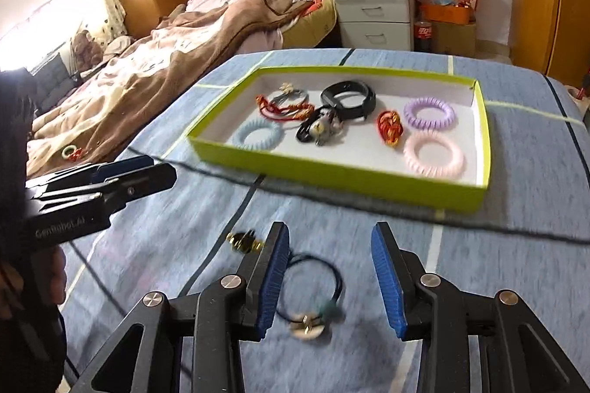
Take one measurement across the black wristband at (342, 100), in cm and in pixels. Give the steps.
True span: about 5.6 cm
Edges: (322, 102), (375, 98)
Span in the image = sqrt((375 - 322)^2 + (102 - 98)^2) = 53 px
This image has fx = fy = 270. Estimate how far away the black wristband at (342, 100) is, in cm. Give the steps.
Depth = focal length * true span / span in the image = 270 * 5.6 / 53 = 28.5 cm
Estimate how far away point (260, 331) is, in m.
0.064
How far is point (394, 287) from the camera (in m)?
0.077
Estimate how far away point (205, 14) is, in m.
1.442
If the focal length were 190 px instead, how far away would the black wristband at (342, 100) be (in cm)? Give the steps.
Depth = focal length * true span / span in the image = 190 * 5.6 / 53 = 20.1 cm
